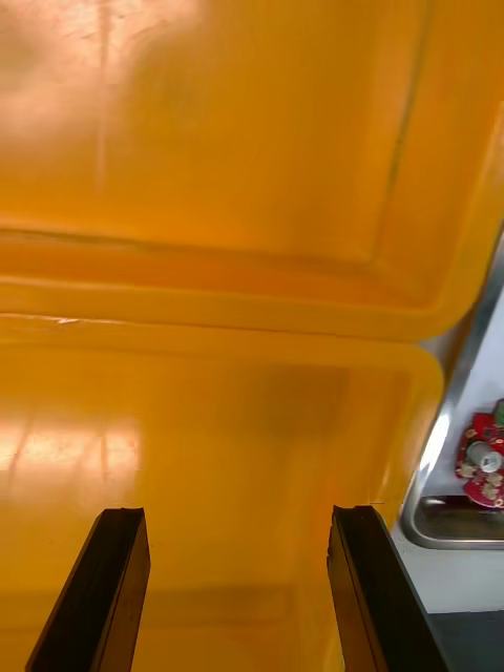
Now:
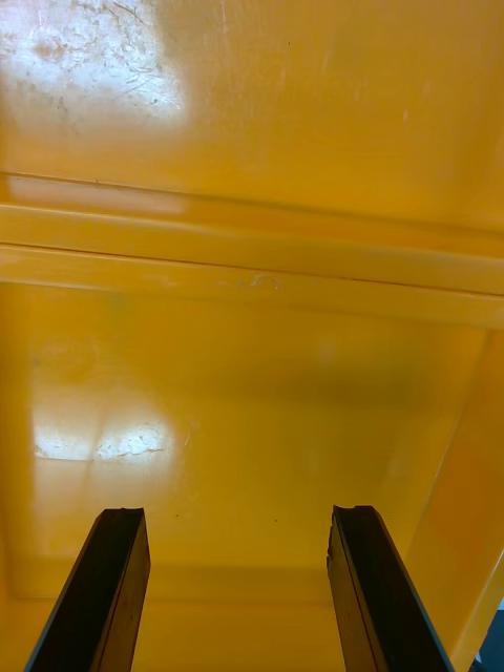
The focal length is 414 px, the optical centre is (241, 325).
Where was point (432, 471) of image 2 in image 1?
[310, 490]
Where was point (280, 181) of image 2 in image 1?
[124, 216]
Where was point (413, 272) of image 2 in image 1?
[219, 314]
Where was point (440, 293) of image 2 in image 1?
[249, 333]
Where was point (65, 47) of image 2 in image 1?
out of view
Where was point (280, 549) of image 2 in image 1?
[168, 569]
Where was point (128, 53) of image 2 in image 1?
out of view
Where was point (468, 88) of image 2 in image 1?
[301, 128]
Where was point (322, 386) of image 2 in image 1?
[190, 412]
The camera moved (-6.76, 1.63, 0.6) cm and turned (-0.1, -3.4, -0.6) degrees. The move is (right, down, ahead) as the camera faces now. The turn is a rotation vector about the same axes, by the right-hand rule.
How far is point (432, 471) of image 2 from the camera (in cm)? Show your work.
In image 1: (310, 490)
Lens distortion: small
With the camera's turn undone = (310, 490) rotated by (0.1, 3.4, 0.6) degrees = (334, 492)
Parallax in x = 334 - 432 = -98 px
Pixels from centre = 334 - 241 = 93 px
Depth = (focal length * move right - pixels from centre * move ahead) / parallax = (414 * (-6.76) - 93 * 0.6) / (-98) = (-2798.64 - 55.8) / (-98) = -2854.44 / (-98) = 29.1 cm
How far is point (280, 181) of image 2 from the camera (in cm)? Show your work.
In image 1: (124, 216)
Lens distortion: small
With the camera's turn undone = (124, 216) rotated by (0.1, 3.4, 0.6) degrees = (151, 216)
Parallax in x = 151 - 280 = -129 px
Pixels from centre = 151 - 241 = -90 px
Depth = (focal length * move right - pixels from centre * move ahead) / parallax = (414 * (-6.76) - (-90) * 0.6) / (-129) = (-2798.64 - (-54)) / (-129) = -2744.64 / (-129) = 21.3 cm
